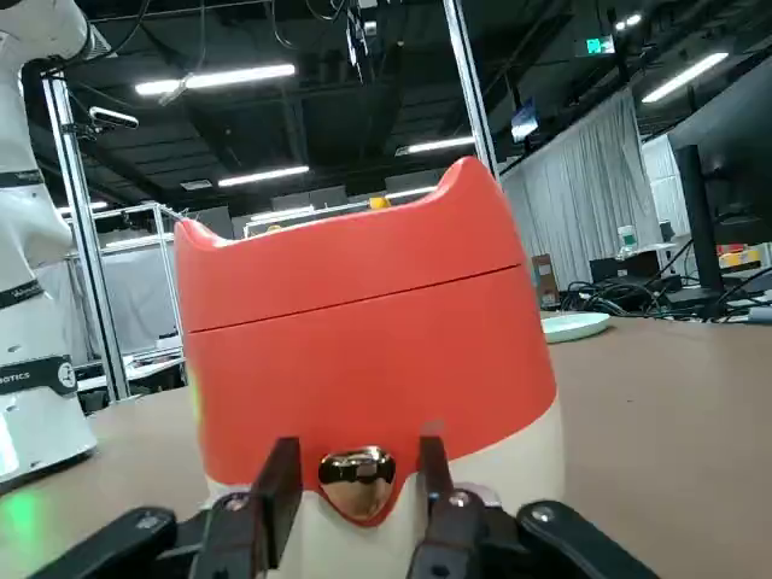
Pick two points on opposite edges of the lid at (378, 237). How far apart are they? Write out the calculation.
Actual size ≈ 13.9 cm
Edges: (178, 282), (508, 208)
Size in the image = √((508 - 178)² + (282 - 208)²) = 338 px
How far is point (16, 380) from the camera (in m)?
0.591
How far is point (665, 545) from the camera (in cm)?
22.4
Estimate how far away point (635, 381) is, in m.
0.494
